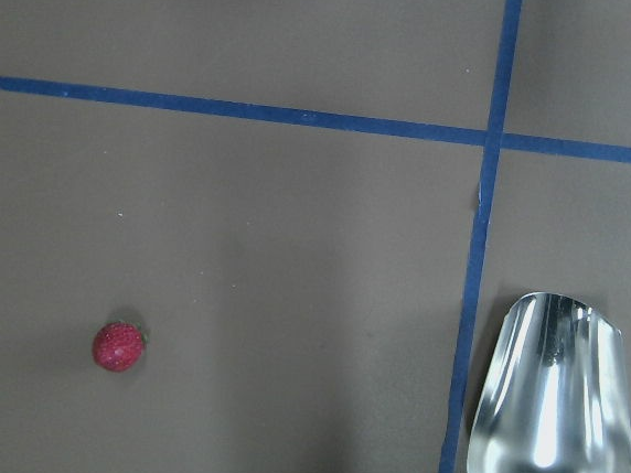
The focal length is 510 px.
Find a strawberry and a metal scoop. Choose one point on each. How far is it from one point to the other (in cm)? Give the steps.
Strawberry: at (118, 342), depth ≈ 33.2 cm
Metal scoop: at (553, 416), depth ≈ 31.6 cm
Offset across the image ≈ 28.0 cm
Depth offset = 33.2 − 31.6 = 1.6 cm
Straight-line distance = √(offset across the image² + depth offset²) = √(28.0² + 1.6²) = 28.0 cm
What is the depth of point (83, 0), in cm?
33.8
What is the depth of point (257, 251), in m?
0.34
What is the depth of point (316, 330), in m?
0.34
